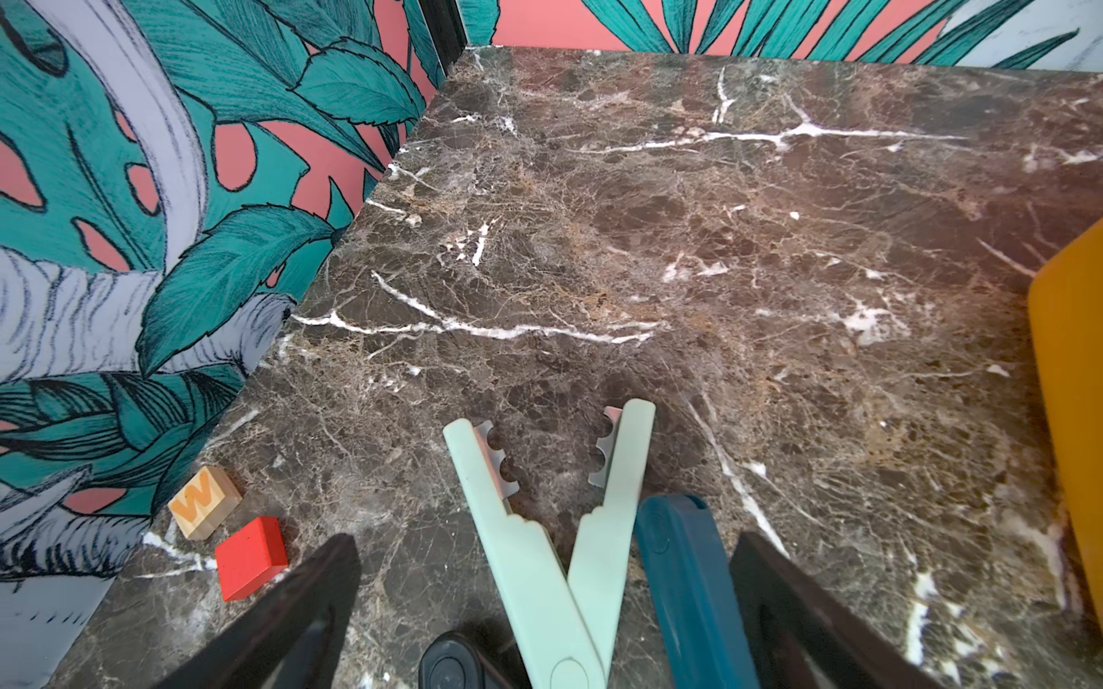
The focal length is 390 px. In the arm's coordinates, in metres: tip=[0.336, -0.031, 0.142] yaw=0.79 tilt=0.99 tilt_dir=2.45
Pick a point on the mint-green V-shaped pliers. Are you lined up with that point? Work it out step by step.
Mint-green V-shaped pliers: at (565, 613)
Going straight down, the gripper lands at: (571, 558)
Error right in the image ≈ -0.004 m
Error up in the image ≈ -0.020 m
Image right, in the arm's axes = (cos(yaw), sin(yaw)) = (cos(0.79), sin(0.79)) = (0.704, 0.710)
Image up, in the arm's axes = (-sin(yaw), cos(yaw)) = (-0.710, 0.704)
Move = error right · image right + error up · image up = -0.004 · (0.704, 0.710) + (-0.020) · (-0.710, 0.704) = (0.011, -0.017) m
Goal = tip + move = (0.336, -0.031) + (0.011, -0.017) = (0.347, -0.048) m
Distance to move = √(0.011² + (-0.017)²) = 0.02025 m
Lined up (within 0.02 m)? 0.02025 ≥ 0.02, so no
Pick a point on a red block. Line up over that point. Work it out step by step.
Red block: at (250, 556)
Going straight down, the gripper lands at: (571, 558)
Error right in the image ≈ -0.185 m
Error up in the image ≈ 0.002 m
Image right, in the arm's axes = (cos(yaw), sin(yaw)) = (cos(0.79), sin(0.79)) = (0.704, 0.710)
Image up, in the arm's axes = (-sin(yaw), cos(yaw)) = (-0.710, 0.704)
Move = error right · image right + error up · image up = -0.185 · (0.704, 0.710) + 0.002 · (-0.710, 0.704) = (-0.132, -0.130) m
Goal = tip + move = (0.336, -0.031) + (-0.132, -0.130) = (0.204, -0.161) m
Distance to move = √((-0.132)² + (-0.130)²) = 0.185 m
Lined up before the move (within 0.02 m)? 0.185 ≥ 0.02, so no
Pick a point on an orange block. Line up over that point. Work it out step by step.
Orange block: at (208, 496)
Going straight down, the gripper lands at: (571, 558)
Error right in the image ≈ -0.227 m
Error up in the image ≈ 0.033 m
Image right, in the arm's axes = (cos(yaw), sin(yaw)) = (cos(0.79), sin(0.79)) = (0.704, 0.710)
Image up, in the arm's axes = (-sin(yaw), cos(yaw)) = (-0.710, 0.704)
Move = error right · image right + error up · image up = -0.227 · (0.704, 0.710) + 0.033 · (-0.710, 0.704) = (-0.183, -0.138) m
Goal = tip + move = (0.336, -0.031) + (-0.183, -0.138) = (0.153, -0.169) m
Distance to move = √((-0.183)² + (-0.138)²) = 0.229 m
Lined up before the move (within 0.02 m)? 0.229 ≥ 0.02, so no
